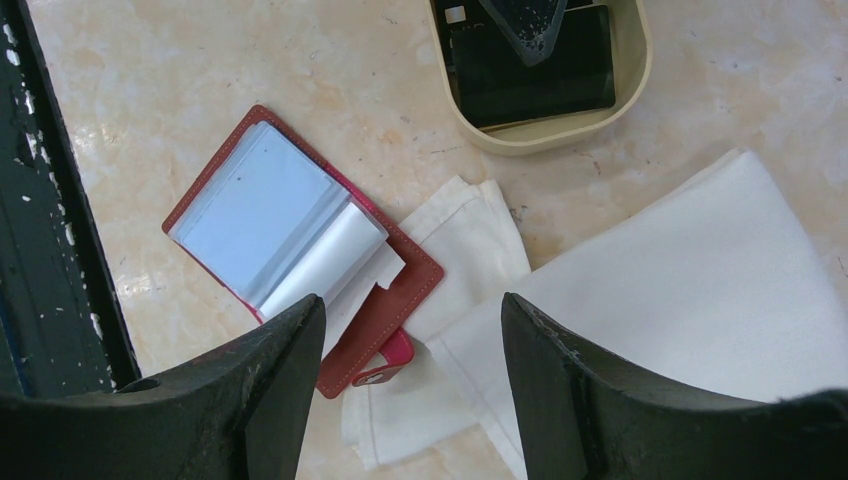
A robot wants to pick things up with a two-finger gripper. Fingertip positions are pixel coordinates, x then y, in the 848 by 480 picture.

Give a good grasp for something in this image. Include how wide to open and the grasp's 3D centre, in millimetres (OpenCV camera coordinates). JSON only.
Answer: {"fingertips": [[378, 341], [394, 396]], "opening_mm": 32, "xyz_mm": [-22, 71, 244]}

